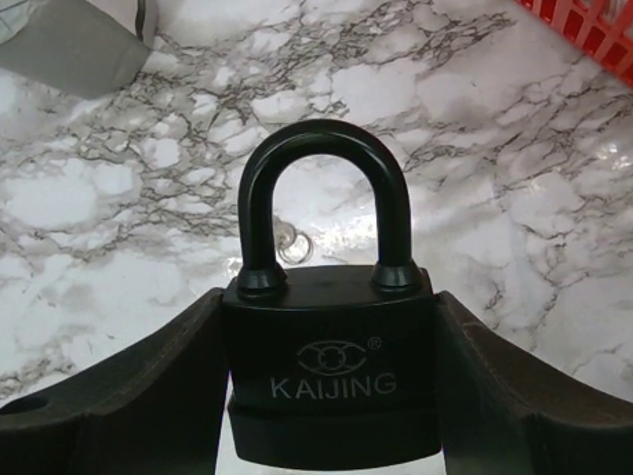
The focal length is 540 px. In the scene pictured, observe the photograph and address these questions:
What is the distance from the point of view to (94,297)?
0.410m

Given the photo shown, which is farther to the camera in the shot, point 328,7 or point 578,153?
point 328,7

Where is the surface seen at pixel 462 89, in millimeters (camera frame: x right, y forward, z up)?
(96, 347, 97)

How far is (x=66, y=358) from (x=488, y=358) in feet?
1.291

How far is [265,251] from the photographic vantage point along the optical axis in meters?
0.135

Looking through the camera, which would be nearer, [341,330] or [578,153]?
[341,330]

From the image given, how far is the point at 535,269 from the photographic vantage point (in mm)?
334

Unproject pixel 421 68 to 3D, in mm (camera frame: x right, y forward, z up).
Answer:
(70, 355, 113)

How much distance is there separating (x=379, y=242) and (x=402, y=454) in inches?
2.11

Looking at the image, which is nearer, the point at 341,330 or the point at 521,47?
the point at 341,330

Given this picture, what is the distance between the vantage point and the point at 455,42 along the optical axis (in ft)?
1.146

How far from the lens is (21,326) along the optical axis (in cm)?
42.5

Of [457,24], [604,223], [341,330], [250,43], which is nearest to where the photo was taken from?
[341,330]

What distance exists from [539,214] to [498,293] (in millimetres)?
57

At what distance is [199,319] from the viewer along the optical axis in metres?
0.119

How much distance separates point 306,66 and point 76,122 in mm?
181

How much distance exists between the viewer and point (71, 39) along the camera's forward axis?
13.11 inches

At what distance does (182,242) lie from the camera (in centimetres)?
39.4

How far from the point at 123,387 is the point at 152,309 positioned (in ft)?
1.077

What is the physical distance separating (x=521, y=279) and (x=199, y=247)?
22.2 cm

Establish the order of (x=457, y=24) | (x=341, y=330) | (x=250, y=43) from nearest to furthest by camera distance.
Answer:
(x=341, y=330)
(x=457, y=24)
(x=250, y=43)

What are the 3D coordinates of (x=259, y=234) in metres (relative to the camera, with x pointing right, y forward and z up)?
(-0.013, 0.133, 0.001)

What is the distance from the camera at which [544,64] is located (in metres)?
0.335
